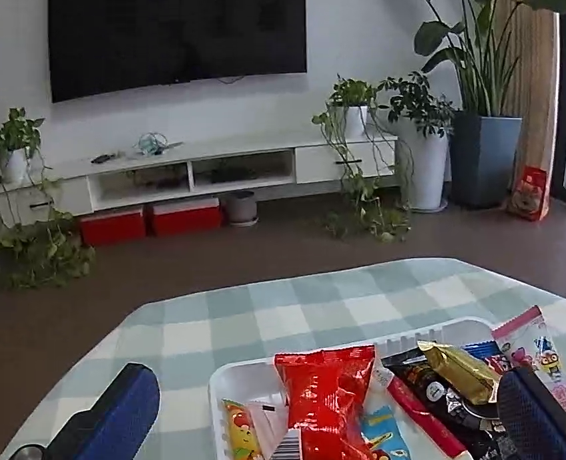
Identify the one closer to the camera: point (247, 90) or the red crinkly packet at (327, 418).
The red crinkly packet at (327, 418) sits closer.
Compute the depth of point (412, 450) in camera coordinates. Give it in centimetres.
It's roughly 24.5 centimetres from the lens.
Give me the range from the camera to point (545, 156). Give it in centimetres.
Approximately 209.7 centimetres.
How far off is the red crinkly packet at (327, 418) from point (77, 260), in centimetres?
Approximately 179.5 centimetres.
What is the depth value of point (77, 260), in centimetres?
That's 174.2 centimetres.
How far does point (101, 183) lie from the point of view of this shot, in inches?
76.7 inches.
